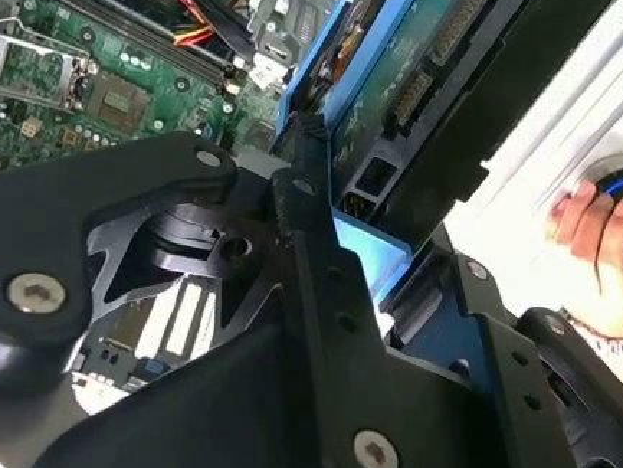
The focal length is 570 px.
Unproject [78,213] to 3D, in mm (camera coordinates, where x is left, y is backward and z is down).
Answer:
(33, -80, -3)

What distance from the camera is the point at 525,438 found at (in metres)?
0.08

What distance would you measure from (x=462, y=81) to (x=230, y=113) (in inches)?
13.86

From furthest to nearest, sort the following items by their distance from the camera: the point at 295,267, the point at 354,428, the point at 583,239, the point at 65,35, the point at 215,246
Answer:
1. the point at 583,239
2. the point at 65,35
3. the point at 215,246
4. the point at 295,267
5. the point at 354,428

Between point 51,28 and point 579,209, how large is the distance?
43.3cm

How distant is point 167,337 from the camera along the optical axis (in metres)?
0.47

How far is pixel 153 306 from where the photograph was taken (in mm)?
489

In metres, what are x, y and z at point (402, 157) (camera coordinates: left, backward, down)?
(-0.019, -0.120, -0.016)

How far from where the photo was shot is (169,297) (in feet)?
1.67

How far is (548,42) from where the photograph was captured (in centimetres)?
10.2

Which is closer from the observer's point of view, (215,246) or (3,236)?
(3,236)

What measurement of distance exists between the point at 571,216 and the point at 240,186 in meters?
0.42

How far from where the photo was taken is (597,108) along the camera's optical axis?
0.45m

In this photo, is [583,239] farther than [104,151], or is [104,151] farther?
[583,239]

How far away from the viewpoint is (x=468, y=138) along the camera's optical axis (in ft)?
0.38

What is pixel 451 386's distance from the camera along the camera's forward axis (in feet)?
0.29

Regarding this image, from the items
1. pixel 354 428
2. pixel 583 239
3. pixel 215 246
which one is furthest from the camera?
pixel 583 239

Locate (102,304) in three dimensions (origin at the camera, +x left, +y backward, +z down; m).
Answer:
(0.035, -0.098, 0.012)

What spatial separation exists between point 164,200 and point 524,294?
515mm

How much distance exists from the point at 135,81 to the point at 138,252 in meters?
0.36

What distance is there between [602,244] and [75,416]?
457 millimetres

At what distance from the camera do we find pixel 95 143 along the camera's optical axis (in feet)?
1.50

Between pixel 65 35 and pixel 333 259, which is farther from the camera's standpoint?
pixel 65 35
